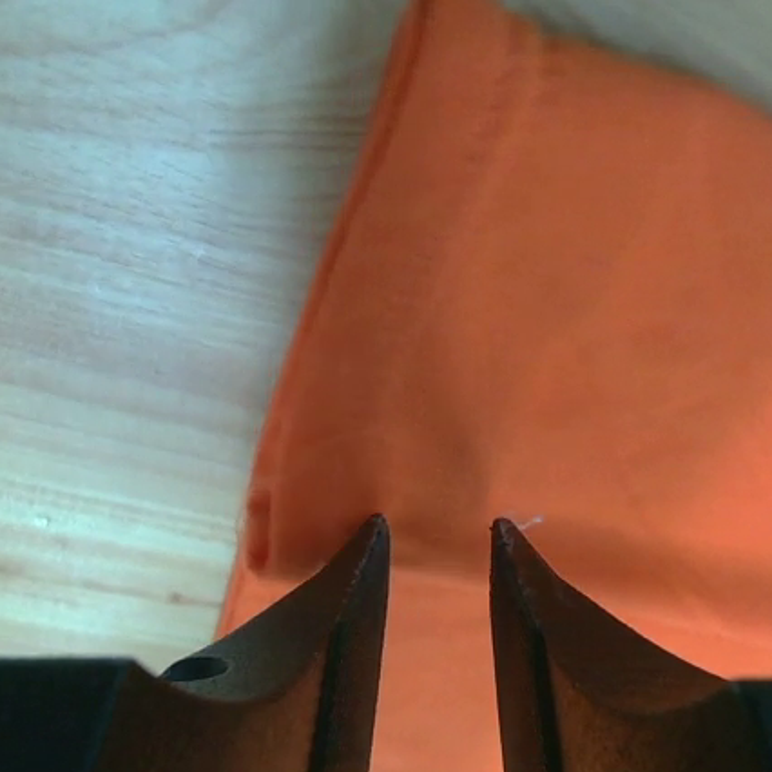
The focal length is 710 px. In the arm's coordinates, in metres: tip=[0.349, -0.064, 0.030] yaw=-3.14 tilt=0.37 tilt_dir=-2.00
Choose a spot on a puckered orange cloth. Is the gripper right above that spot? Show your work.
Puckered orange cloth: pixel (618, 316)
Going straight down, the gripper lands at: (430, 504)
Error right in the image ≈ 0.039 m
Error up in the image ≈ 0.043 m
Image right, in the arm's axes = (cos(yaw), sin(yaw)) = (cos(-3.14), sin(-3.14)) = (-1.000, -0.002)
Image up, in the arm's axes = (-sin(yaw), cos(yaw)) = (0.002, -1.000)
Move = error right · image right + error up · image up = 0.039 · (-1.000, -0.002) + 0.043 · (0.002, -1.000) = (-0.039, -0.043) m
Goal = tip + move = (0.349, -0.064) + (-0.039, -0.043) = (0.310, -0.107) m
Length of the move = √((-0.039)² + (-0.043)²) = 0.058 m
Lined up (within 0.02 m)? 0.058 ≥ 0.02, so no
